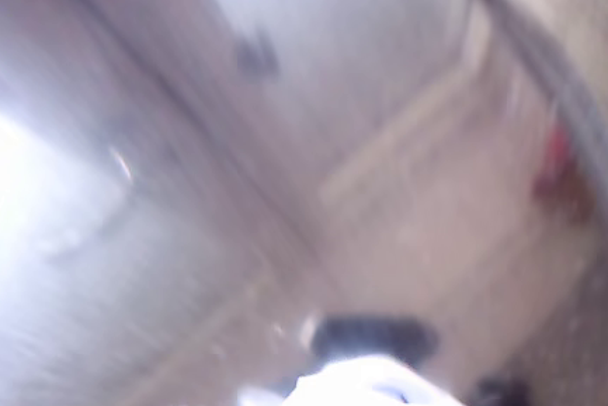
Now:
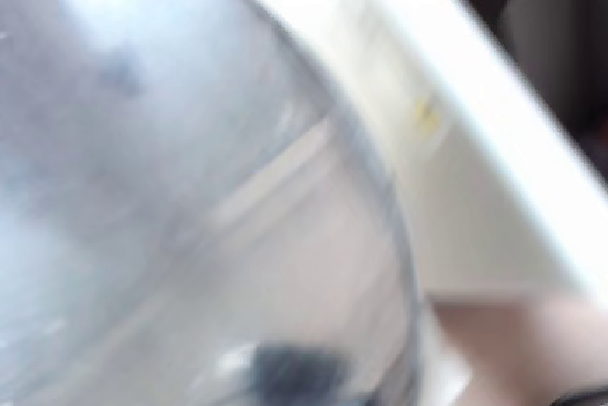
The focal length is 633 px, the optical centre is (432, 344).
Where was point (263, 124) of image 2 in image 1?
[506, 127]
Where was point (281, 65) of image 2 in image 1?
[526, 63]
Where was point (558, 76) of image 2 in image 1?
out of view
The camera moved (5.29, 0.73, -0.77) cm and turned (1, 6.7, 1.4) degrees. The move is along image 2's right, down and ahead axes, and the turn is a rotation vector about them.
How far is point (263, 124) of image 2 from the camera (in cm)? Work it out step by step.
In image 1: (506, 127)
Lens distortion: small
Without the rotation = (506, 127) rotated by (-1, -6.7, -1.4) degrees = (426, 140)
Disparity in x = 426 - 263 = 163 px
Pixels from centre = 426 - 432 = -6 px
Depth = (focal length * move right - pixels from centre * move ahead) / disparity = (633 * 5.29 - (-6) * (-0.77)) / 163 = (3348.57 - 4.62) / 163 = 3343.95 / 163 = 20.5 cm
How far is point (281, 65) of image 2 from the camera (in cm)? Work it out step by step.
In image 1: (526, 63)
Lens distortion: small
Without the rotation = (526, 63) rotated by (-1, -6.7, -1.4) degrees = (444, 78)
Disparity in x = 444 - 281 = 163 px
Pixels from centre = 444 - 432 = 12 px
Depth = (focal length * move right - pixels from centre * move ahead) / disparity = (633 * 5.29 - 12 * (-0.77)) / 163 = (3348.57 - (-9.24)) / 163 = 3357.81 / 163 = 20.6 cm
